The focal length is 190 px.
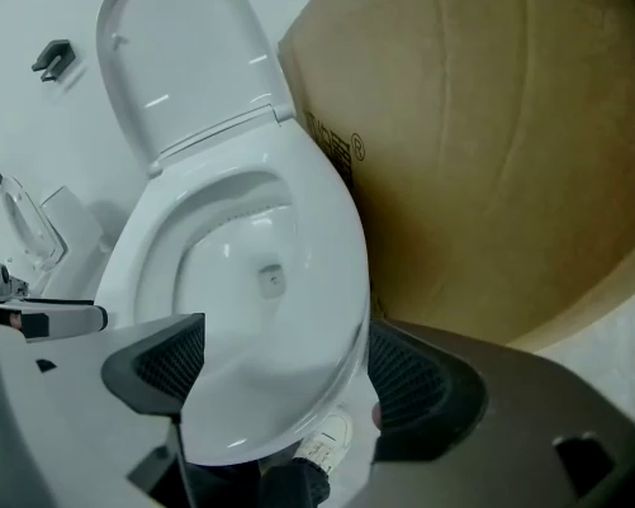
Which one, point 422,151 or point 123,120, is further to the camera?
point 123,120

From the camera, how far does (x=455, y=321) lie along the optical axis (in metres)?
0.14

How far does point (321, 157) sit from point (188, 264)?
1.106 ft

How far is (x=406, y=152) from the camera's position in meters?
0.13

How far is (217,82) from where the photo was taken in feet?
0.93

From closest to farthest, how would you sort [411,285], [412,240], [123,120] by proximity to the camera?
[412,240] < [411,285] < [123,120]

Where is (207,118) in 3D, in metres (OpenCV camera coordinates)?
(-0.244, -0.308, 0.324)

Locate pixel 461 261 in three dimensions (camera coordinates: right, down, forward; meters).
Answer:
(0.094, 0.007, 0.114)

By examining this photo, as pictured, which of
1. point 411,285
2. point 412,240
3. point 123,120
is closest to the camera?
point 412,240

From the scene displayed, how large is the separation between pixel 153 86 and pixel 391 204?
53.8cm

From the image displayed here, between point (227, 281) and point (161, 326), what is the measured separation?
15.23 inches

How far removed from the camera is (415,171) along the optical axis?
0.13 m

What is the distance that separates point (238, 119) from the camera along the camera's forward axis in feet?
1.10

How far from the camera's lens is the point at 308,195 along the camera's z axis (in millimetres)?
188

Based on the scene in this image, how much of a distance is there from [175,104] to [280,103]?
0.813 ft

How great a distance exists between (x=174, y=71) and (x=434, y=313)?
61.2 centimetres

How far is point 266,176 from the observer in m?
0.31

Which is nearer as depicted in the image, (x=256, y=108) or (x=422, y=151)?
(x=422, y=151)

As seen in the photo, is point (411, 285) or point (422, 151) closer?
point (422, 151)

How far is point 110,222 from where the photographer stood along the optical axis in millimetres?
693

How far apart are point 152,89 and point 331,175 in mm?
470

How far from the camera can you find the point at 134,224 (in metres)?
0.23

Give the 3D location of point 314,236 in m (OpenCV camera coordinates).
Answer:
(-0.002, -0.014, 0.157)
